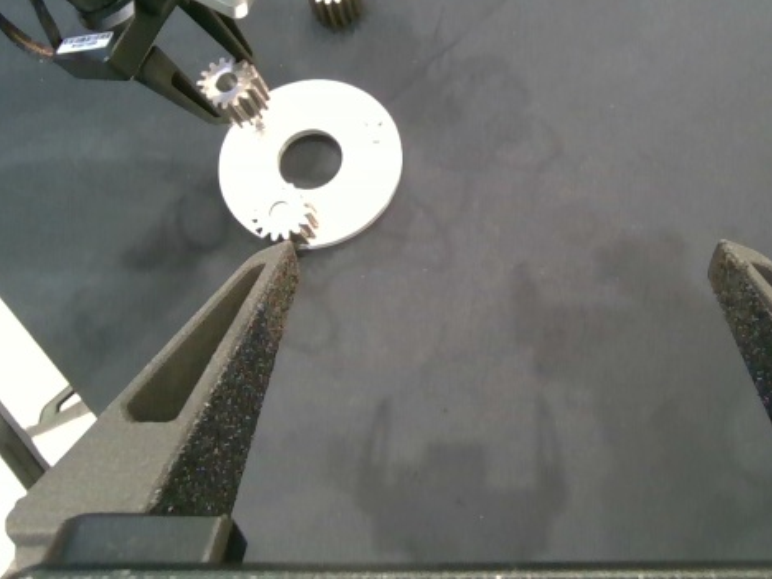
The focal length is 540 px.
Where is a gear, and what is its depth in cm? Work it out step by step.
Position in the image: (233, 84)
Edge pixels: (224, 109), (257, 73)
Size in pixels = sqrt((257 - 224)^2 + (109 - 73)^2) = 49 px
Actual size ≈ 3.3 cm
Distance = focal length * actual size / size in pixels = 540 * 3.3 / 49 = 36.4 cm
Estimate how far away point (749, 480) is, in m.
0.34
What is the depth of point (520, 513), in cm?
34.1
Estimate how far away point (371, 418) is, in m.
0.36
